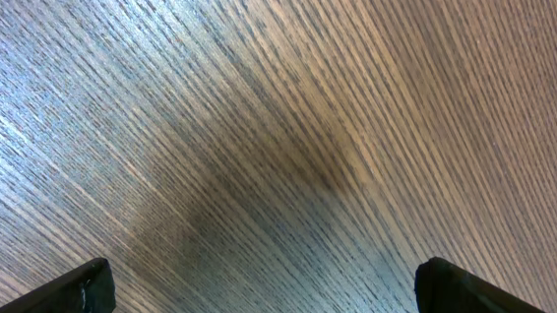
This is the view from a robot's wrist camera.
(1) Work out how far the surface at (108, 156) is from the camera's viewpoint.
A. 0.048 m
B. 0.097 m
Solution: B
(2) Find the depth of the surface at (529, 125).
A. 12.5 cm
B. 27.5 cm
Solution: A
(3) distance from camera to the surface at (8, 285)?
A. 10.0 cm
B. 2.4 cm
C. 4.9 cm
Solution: A
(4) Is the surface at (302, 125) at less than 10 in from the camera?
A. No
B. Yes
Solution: B
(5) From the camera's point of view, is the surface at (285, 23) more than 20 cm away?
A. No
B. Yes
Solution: A
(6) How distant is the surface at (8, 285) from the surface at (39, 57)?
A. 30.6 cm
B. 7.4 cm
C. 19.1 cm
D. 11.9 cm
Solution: B
